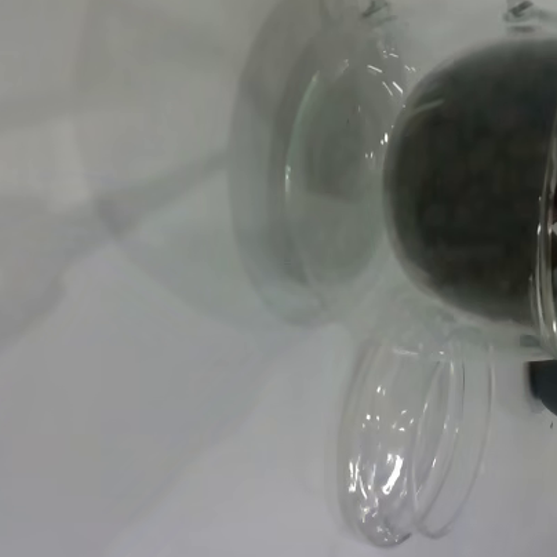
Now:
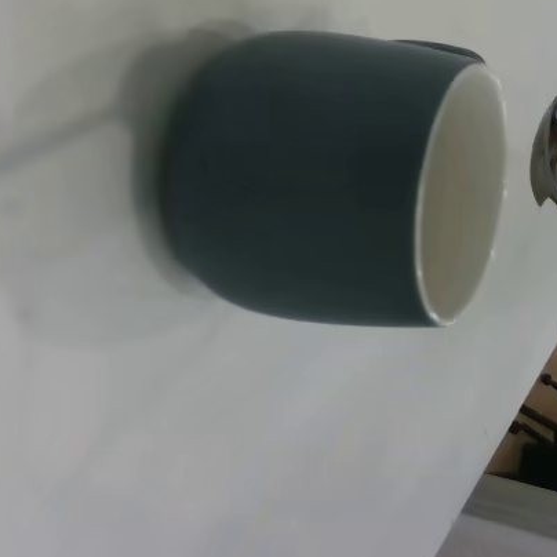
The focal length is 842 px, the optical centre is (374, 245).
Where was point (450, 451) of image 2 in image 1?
out of view
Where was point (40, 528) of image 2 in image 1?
[457, 512]
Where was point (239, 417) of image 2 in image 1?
[516, 511]
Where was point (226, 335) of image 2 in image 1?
[524, 447]
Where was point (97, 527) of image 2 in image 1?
[468, 534]
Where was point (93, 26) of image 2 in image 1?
hidden
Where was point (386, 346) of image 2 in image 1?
out of view
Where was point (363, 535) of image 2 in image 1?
out of view
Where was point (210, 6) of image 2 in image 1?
out of view
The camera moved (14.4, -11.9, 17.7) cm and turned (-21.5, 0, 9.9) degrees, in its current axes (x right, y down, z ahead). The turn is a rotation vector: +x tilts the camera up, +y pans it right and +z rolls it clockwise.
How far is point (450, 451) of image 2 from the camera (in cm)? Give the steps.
Same point in image 1: out of view, so can't triangulate
Estimated depth ≈ 59.7 cm
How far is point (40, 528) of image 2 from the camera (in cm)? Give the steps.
Same point in image 1: (457, 512)
Lens distortion: small
Without the rotation = (457, 512) rotated by (21.5, 0, -9.9) degrees = (470, 172)
Disparity in x = 470 - 40 = 430 px
Pixels from centre = 470 - 374 = 96 px
Depth = (focal length × move right - pixels from centre × move ahead) / disparity = (842 × 14.4 - 96 × 17.7) / 430 = (12124.8 - 1699.2) / 430 = 10425.6 / 430 = 24.2 cm
